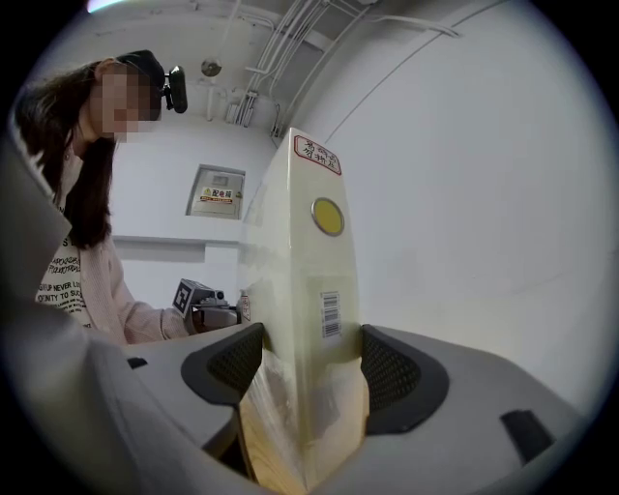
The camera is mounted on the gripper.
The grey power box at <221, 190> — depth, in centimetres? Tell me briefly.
115.2 centimetres from the camera.
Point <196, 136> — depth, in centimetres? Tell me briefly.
110.5 centimetres from the camera.
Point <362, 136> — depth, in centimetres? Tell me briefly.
68.3 centimetres from the camera.
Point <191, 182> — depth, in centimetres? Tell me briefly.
100.9 centimetres from the camera.
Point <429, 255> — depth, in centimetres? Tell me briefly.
42.9 centimetres from the camera.
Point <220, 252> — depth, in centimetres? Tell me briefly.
104.1 centimetres from the camera.
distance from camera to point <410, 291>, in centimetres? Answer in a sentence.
The camera is 47.9 centimetres from point <410, 291>.
